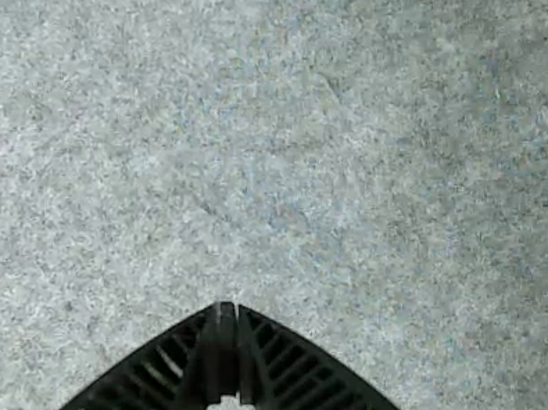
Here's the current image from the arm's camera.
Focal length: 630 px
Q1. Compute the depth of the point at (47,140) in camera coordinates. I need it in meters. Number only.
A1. 0.289

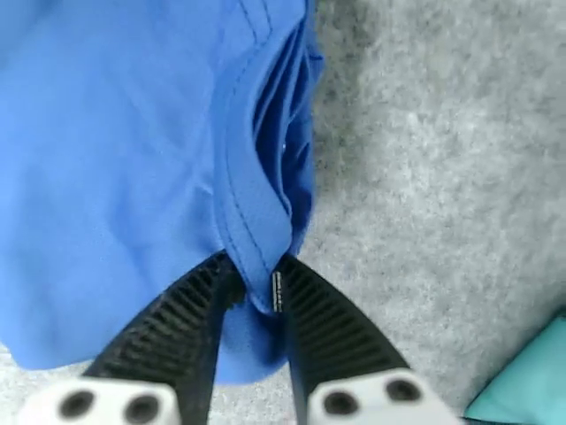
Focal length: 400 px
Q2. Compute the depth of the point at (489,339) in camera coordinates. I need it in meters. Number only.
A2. 0.208

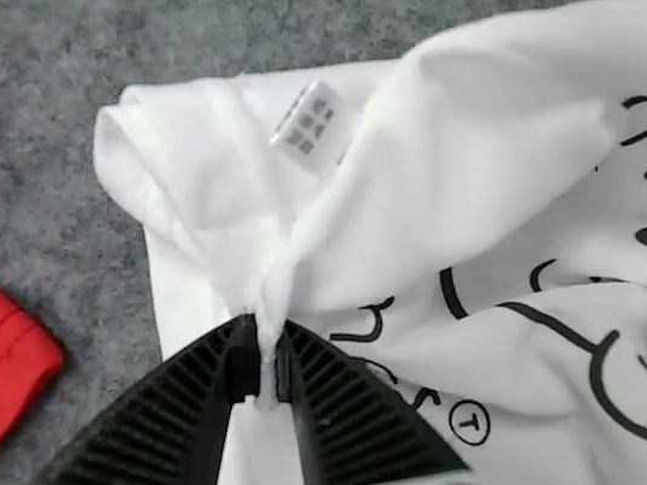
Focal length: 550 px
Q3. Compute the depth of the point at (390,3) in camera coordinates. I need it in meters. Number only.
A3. 0.152

